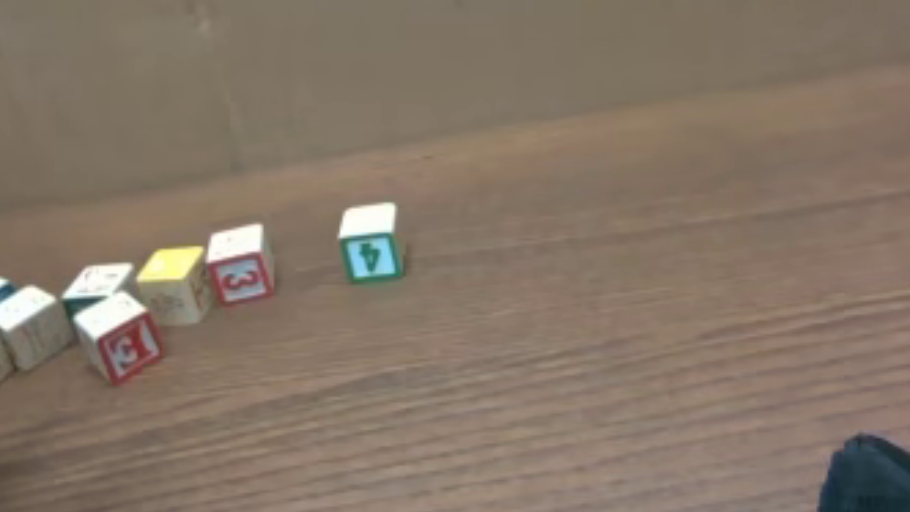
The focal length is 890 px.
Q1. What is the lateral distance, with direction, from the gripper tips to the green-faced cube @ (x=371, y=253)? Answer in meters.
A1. left 0.017

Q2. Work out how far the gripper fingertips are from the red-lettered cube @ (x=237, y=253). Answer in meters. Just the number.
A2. 0.396

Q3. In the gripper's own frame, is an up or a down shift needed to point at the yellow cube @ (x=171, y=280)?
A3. down

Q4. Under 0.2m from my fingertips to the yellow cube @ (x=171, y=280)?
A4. no

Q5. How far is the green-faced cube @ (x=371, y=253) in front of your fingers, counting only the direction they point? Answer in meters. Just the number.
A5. 0.340

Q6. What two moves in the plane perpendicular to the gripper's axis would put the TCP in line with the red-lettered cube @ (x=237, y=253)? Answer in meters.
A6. left 0.089 and down 0.178

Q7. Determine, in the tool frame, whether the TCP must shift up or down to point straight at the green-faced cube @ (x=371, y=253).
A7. down

